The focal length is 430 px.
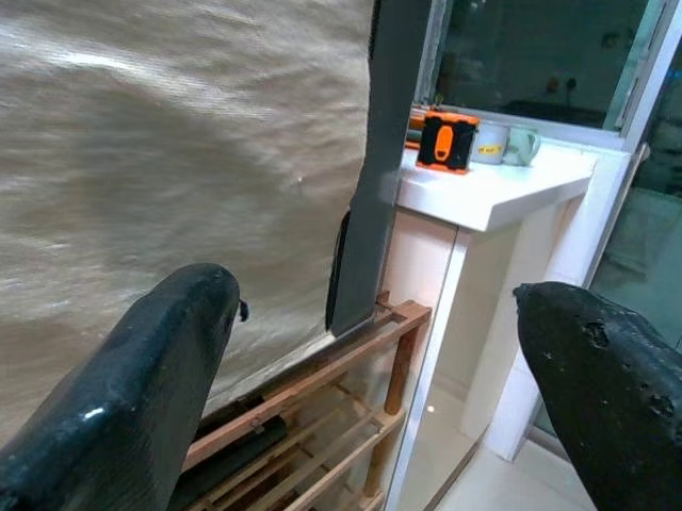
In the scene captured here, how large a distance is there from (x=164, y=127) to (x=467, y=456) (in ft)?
3.189

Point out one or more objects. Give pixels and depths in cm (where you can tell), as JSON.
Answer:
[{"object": "white counter", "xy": [501, 192]}, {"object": "pale cup", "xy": [522, 143], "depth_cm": 86.5}]

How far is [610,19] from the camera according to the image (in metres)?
0.869

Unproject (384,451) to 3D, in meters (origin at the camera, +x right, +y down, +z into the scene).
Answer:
(0.068, 0.316, 0.669)

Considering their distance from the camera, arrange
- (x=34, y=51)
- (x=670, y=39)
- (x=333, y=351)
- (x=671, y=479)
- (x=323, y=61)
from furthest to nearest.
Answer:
(x=670, y=39) → (x=333, y=351) → (x=323, y=61) → (x=34, y=51) → (x=671, y=479)

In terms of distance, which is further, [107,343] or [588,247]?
[588,247]

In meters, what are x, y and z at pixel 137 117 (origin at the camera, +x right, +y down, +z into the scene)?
(-0.105, -0.069, 0.222)

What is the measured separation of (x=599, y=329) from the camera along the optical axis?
0.235ft

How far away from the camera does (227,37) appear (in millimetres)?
244

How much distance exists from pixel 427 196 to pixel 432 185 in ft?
0.063

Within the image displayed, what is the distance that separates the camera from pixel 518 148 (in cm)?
86.7

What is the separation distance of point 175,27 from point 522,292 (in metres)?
0.218

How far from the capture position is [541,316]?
8.8cm

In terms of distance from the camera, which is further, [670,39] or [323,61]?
[670,39]

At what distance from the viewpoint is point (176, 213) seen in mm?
256

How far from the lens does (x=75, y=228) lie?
21.8 centimetres

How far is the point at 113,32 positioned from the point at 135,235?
0.103m

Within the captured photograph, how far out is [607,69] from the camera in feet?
2.889
